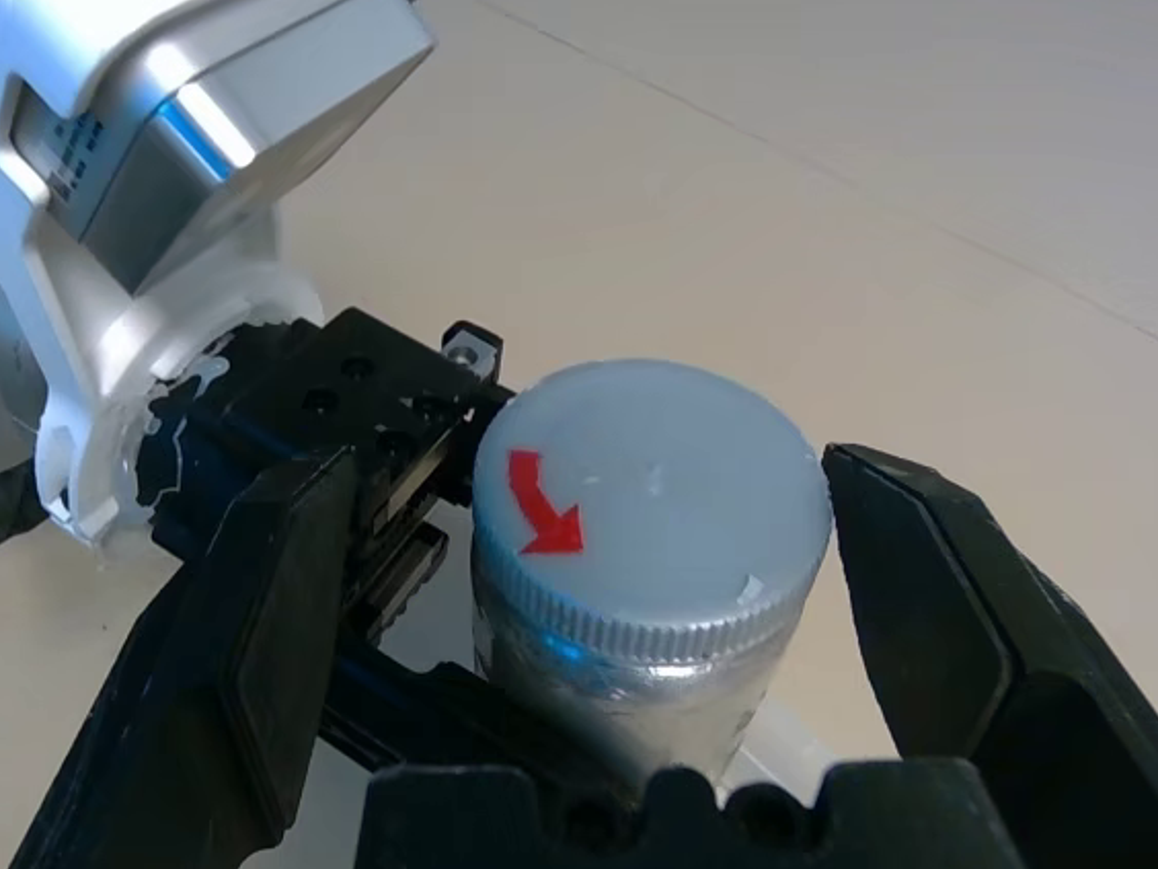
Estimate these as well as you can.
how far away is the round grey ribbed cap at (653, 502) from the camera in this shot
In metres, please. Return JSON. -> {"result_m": 0.112}
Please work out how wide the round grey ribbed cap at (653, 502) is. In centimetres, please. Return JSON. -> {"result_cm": 4.9}
